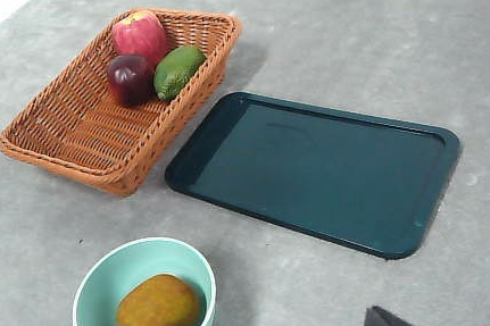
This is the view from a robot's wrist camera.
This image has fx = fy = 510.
the dark green rectangular tray longest dimension:
0.266 metres
closest between the green fruit near 180,65 and the dark green rectangular tray:
The dark green rectangular tray
the brown wicker basket distance from lens:
0.655 metres
the dark green rectangular tray near 354,180–the green fruit near 180,65 distance:
0.242 metres
